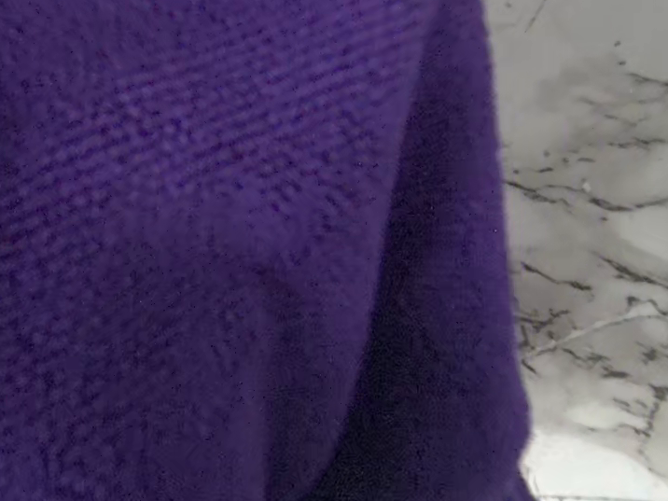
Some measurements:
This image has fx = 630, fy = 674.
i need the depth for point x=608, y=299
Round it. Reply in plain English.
Close to 0.18 metres.
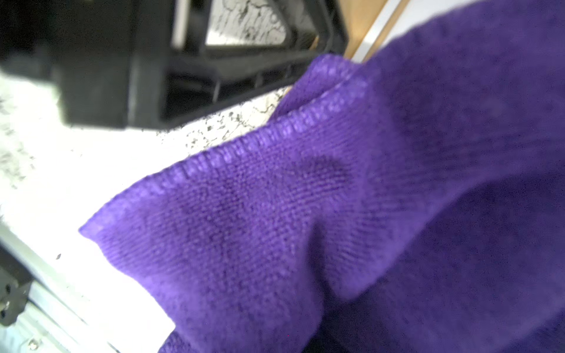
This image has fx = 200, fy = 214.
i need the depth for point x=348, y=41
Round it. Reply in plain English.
Close to 0.09 metres.
